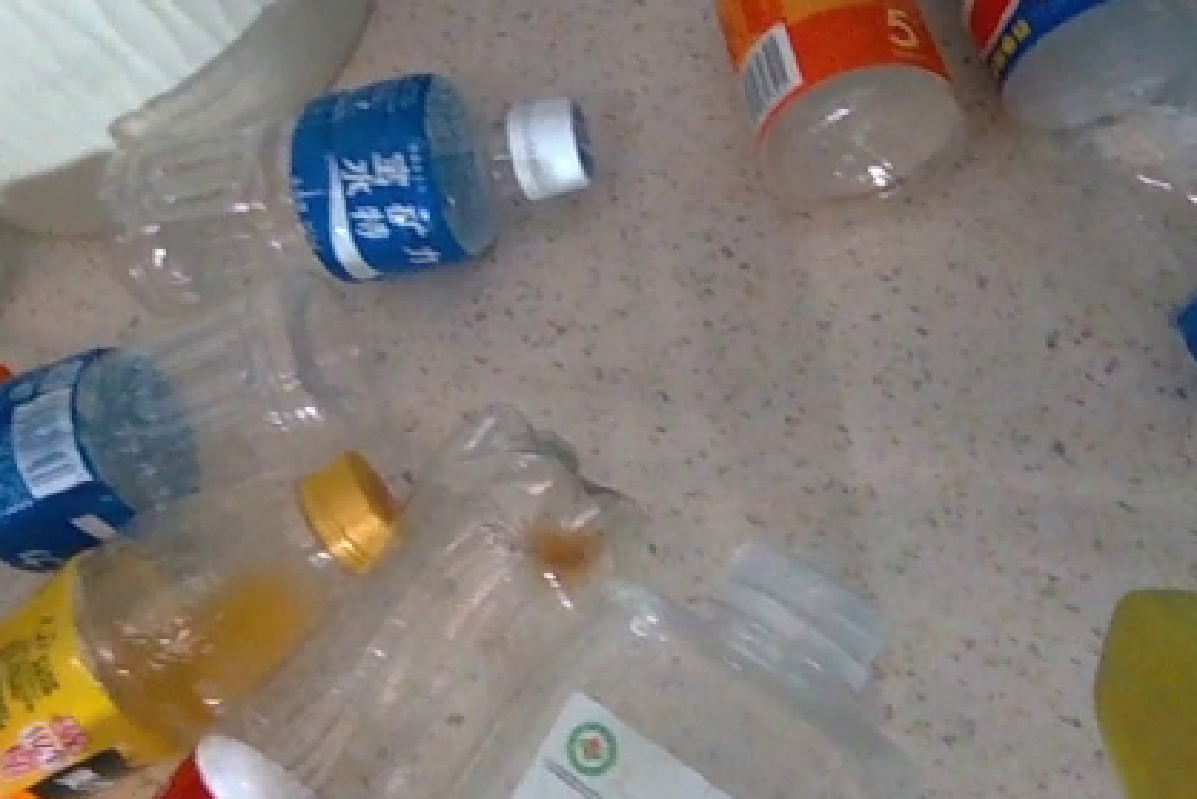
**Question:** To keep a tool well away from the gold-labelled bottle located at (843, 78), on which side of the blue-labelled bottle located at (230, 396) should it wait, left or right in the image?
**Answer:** left

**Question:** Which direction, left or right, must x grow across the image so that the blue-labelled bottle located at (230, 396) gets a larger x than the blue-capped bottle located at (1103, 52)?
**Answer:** left

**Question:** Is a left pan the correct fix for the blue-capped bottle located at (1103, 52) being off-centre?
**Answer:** no

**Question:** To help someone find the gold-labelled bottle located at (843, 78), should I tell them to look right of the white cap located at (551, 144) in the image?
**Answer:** yes

